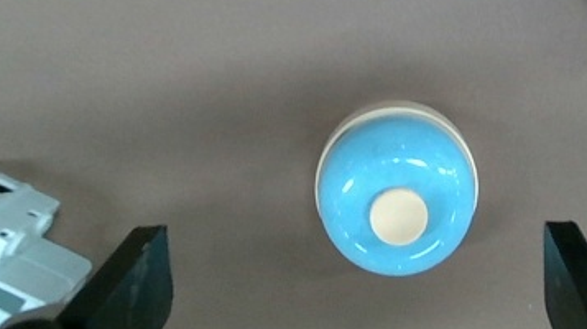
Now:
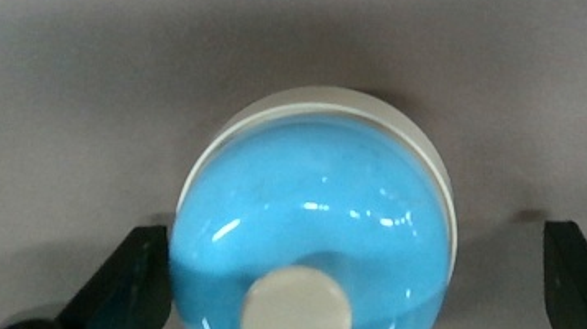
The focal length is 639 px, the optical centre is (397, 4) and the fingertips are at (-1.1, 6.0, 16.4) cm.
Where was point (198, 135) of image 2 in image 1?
[323, 133]
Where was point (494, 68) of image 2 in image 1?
[495, 87]
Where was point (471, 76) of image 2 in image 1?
[482, 93]
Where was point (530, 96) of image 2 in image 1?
[517, 103]
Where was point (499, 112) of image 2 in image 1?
[499, 114]
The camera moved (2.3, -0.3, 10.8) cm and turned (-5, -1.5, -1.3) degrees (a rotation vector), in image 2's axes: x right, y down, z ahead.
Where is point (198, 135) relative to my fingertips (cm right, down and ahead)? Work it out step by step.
Match in image 1: (323, 133)
Lens distortion: small
Without the rotation = (323, 133) rotated by (5, 1.5, 1.3) degrees = (339, 74)
Shift in x = 339 - 198 = 141 px
Pixels from centre = 339 - 397 = -58 px
Depth = (focal length * move right - pixels from centre * move ahead) / shift = (639 * 2.3 - (-58) * 10.8) / 141 = (1469.7 - (-626.4)) / 141 = 2096.1 / 141 = 14.9 cm
Right of the camera = (x - centre x) * depth / focal length = (198 - 397) * 14.9 / 639 = -4.6 cm
Down from the camera = (y - centre y) * depth / focal length = (135 - 4) * 14.9 / 639 = 3.1 cm
Offset = (right, down, depth) - fingertips = (-4.6, 3.1, 14.9) - (-1.1, 6.0, 16.4) = (-3.5, -2.9, -1.5) cm
Is that point where the fingertips would close? no
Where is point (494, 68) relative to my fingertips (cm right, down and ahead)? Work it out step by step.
Match in image 1: (495, 87)
Lens distortion: small
Without the rotation = (495, 87) rotated by (5, 1.5, 1.3) degrees = (510, 33)
Shift in y = 33 - 68 = -35 px
Pixels from centre = 33 - 4 = 29 px
Depth = (focal length * move down - pixels from centre * move ahead) / shift = (639 * (-0.3) - 29 * 10.8) / (-35) = (-191.7 - 313.2) / (-35) = -504.9 / (-35) = 14.4 cm
Right of the camera = (x - centre x) * depth / focal length = (494 - 397) * 14.4 / 639 = 2.2 cm
Down from the camera = (y - centre y) * depth / focal length = (68 - 4) * 14.4 / 639 = 1.4 cm
Offset = (right, down, depth) - fingertips = (2.2, 1.4, 14.4) - (-1.1, 6.0, 16.4) = (3.3, -4.6, -2.0) cm
Is that point where the fingertips would close? no
